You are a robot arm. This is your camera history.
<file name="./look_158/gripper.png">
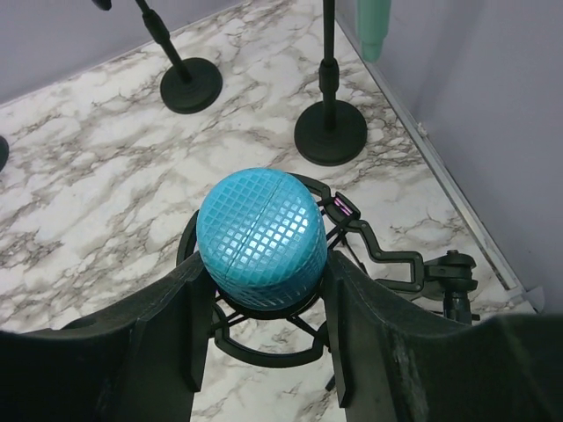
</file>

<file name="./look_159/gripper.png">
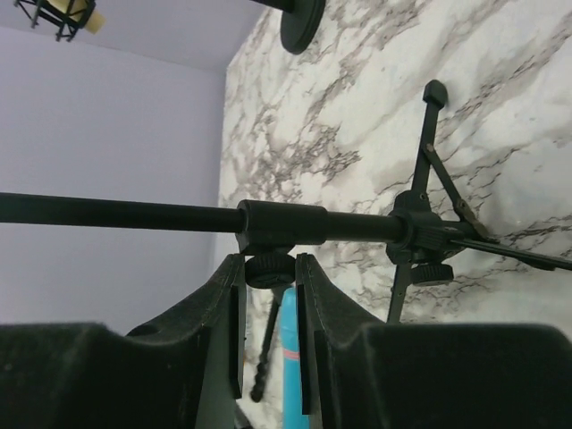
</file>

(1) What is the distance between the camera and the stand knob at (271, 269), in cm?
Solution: Around 13.7 cm
